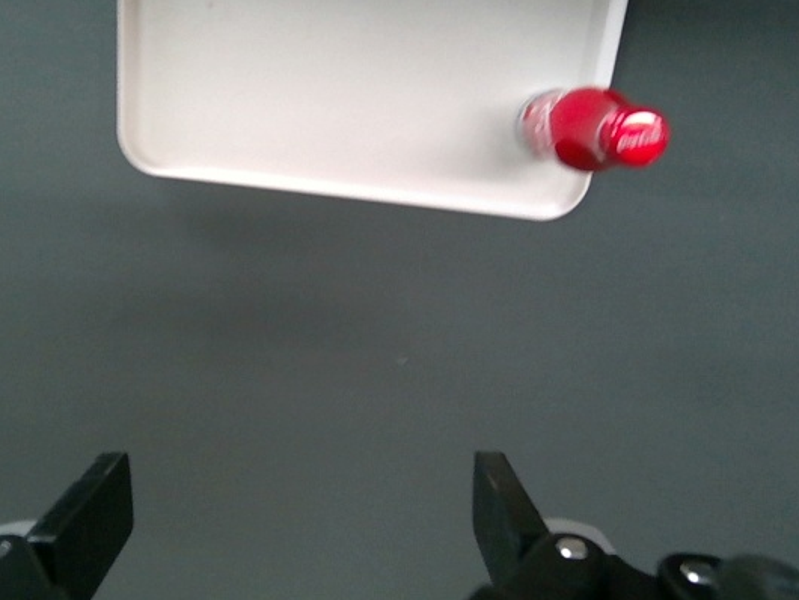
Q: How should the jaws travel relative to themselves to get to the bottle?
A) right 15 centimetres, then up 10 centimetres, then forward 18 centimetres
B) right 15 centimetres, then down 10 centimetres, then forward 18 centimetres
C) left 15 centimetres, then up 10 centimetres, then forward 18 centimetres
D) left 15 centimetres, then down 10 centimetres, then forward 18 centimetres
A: A) right 15 centimetres, then up 10 centimetres, then forward 18 centimetres
